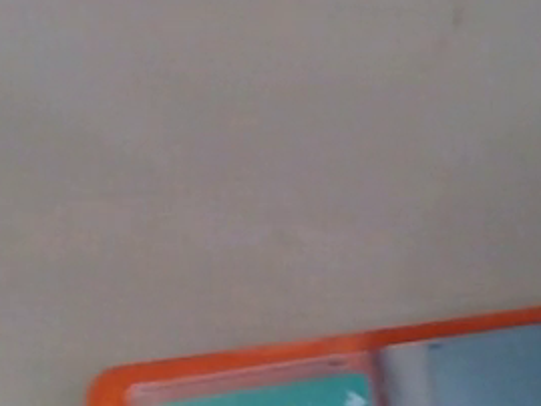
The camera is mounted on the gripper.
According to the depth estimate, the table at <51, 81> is one hundred eighty-eight millimetres from the camera.
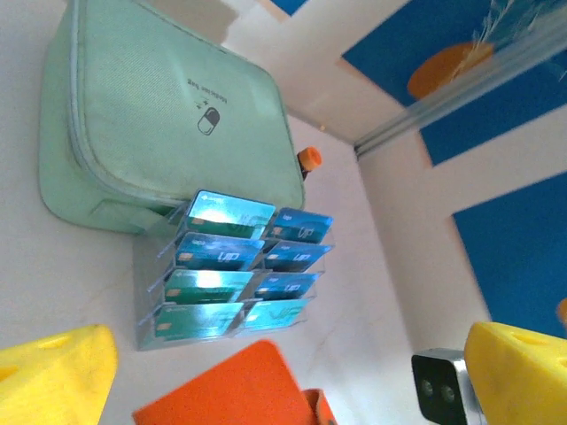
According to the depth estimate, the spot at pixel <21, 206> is two hundred eighty-two millimetres from the camera.
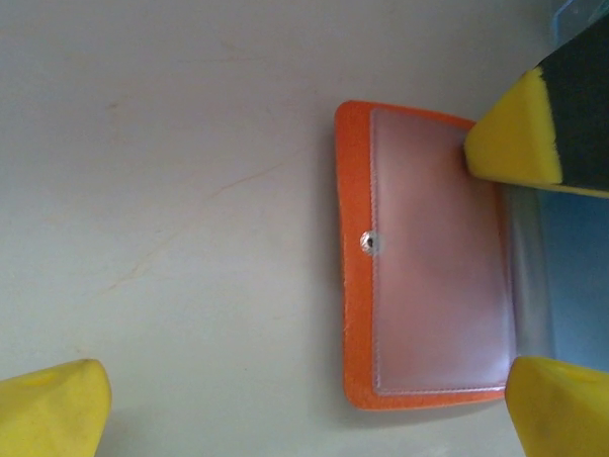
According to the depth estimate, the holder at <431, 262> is one hundred thirty-six millimetres from the camera.
